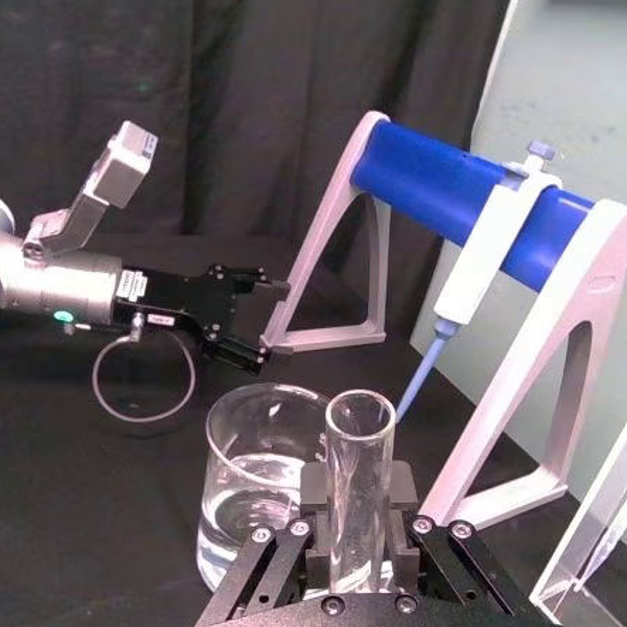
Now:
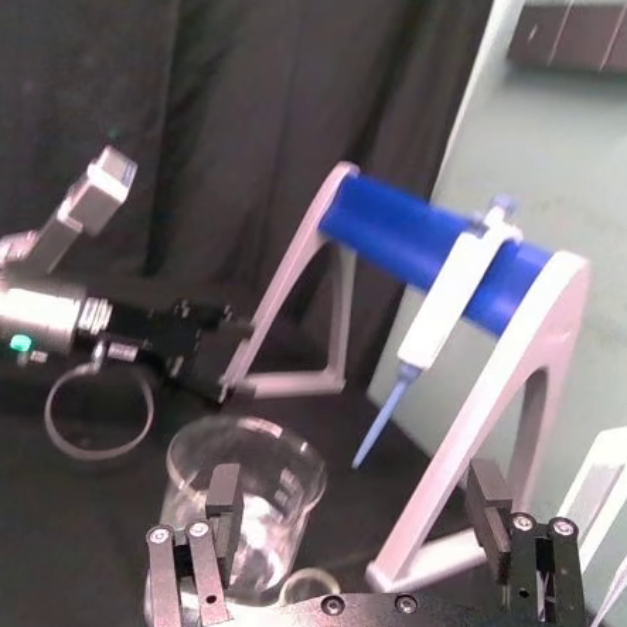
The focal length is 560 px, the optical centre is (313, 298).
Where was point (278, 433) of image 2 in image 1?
[313, 398]
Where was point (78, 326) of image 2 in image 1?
[116, 296]
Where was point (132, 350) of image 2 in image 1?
[169, 319]
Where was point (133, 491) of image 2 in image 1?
[181, 451]
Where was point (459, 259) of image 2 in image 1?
[493, 214]
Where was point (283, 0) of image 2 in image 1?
out of view
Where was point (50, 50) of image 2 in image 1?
[69, 9]
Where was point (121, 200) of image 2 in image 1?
[144, 172]
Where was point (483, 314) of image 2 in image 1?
[522, 268]
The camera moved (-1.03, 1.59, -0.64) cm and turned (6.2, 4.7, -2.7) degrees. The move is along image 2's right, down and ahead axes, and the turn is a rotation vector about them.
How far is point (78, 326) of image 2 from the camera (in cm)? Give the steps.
Match in image 1: (116, 296)
Lens distortion: small
Corrected for the turn = (116, 296) rotated by (-6.2, -4.7, 2.7) degrees = (61, 347)
Disparity in y = 347 - 326 = 21 px
Pixels from centre = 347 - 298 = 49 px
Depth = (focal length × move down - pixels from centre × move ahead) / disparity = (560 × 1.59 - 49 × (-0.64)) / 21 = (890.4 - (-31.36)) / 21 = 921.76 / 21 = 43.9 cm
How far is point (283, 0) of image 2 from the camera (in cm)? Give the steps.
Match in image 1: out of view, so can't triangulate
Estimated depth ≈ 81.7 cm
